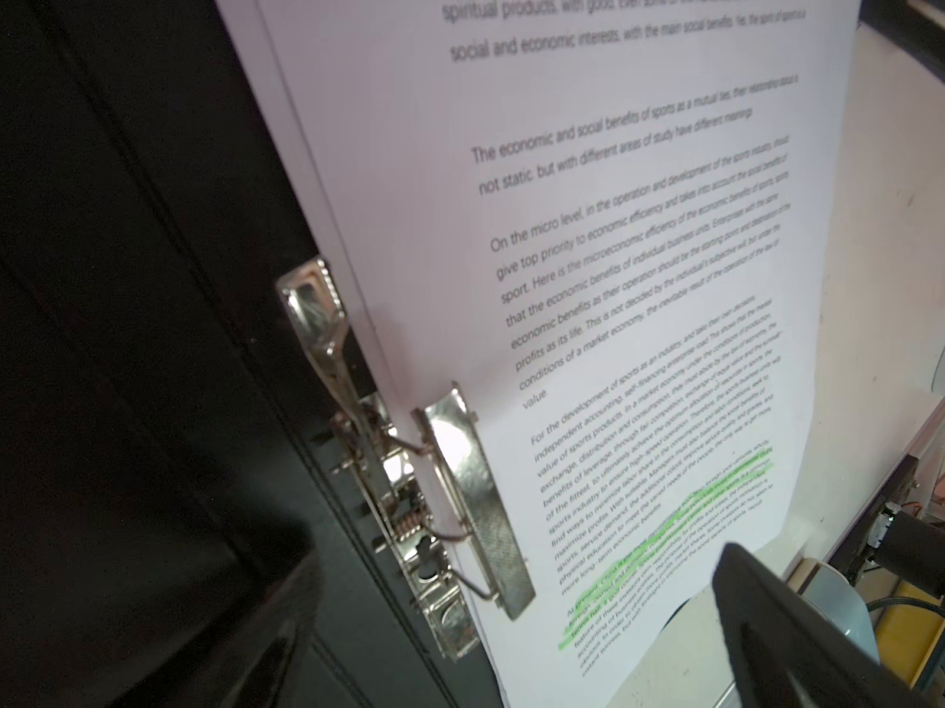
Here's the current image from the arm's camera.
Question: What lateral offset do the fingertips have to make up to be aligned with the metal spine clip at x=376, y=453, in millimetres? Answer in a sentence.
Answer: In the left-right direction, the metal spine clip at x=376, y=453 is displaced from the claw by 32 millimetres to the left.

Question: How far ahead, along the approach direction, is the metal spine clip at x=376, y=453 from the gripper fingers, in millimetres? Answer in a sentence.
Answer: In the pointing direction, the distance still to close between the jaws and the metal spine clip at x=376, y=453 is 15 millimetres.

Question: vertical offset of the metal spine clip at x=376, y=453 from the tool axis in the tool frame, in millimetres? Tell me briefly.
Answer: You'd move 23 millimetres up.

